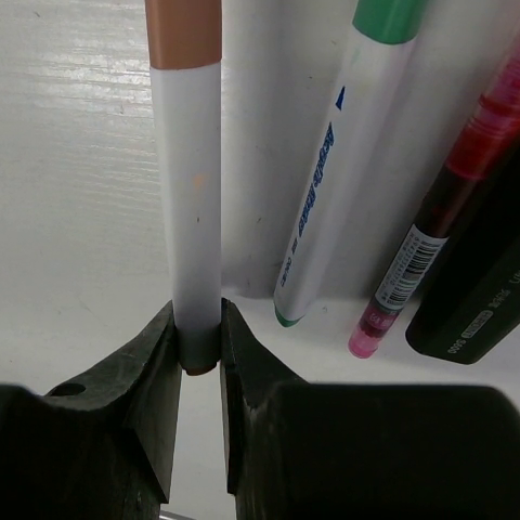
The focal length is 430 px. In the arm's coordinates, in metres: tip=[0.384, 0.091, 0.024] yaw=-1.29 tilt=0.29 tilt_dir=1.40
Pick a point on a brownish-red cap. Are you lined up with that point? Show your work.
Brownish-red cap: pixel (184, 27)
Spot straight below the gripper: (201, 310)
Offset right in the picture ≈ 0.004 m
Offset up in the picture ≈ 0.094 m
Picture right, in the arm's axes = (cos(yaw), sin(yaw)) = (cos(-1.29), sin(-1.29)) = (0.277, -0.961)
Picture up, in the arm's axes = (-sin(yaw), cos(yaw)) = (0.961, 0.277)
Move = offset right * picture right + offset up * picture up = 0.004 * (0.277, -0.961) + 0.094 * (0.961, 0.277) = (0.091, 0.022) m
New position = tip + move = (0.384, 0.091) + (0.091, 0.022) = (0.475, 0.113) m
Length of the move = sqrt(0.091^2 + 0.022^2) = 0.094 m
Lined up (within 0.02 m)? 0.094 >= 0.02, so no
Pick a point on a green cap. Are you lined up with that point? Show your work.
Green cap: pixel (389, 22)
Spot straight below the gripper: (201, 310)
Offset right in the picture ≈ 0.039 m
Offset up in the picture ≈ 0.093 m
Picture right, in the arm's axes = (cos(yaw), sin(yaw)) = (cos(-1.29), sin(-1.29)) = (0.277, -0.961)
Picture up, in the arm's axes = (-sin(yaw), cos(yaw)) = (0.961, 0.277)
Move = offset right * picture right + offset up * picture up = 0.039 * (0.277, -0.961) + 0.093 * (0.961, 0.277) = (0.100, -0.012) m
New position = tip + move = (0.384, 0.091) + (0.100, -0.012) = (0.484, 0.079) m
Length of the move = sqrt(0.100^2 + (-0.012)^2) = 0.101 m
Lined up (within 0.02 m)? 0.101 >= 0.02, so no
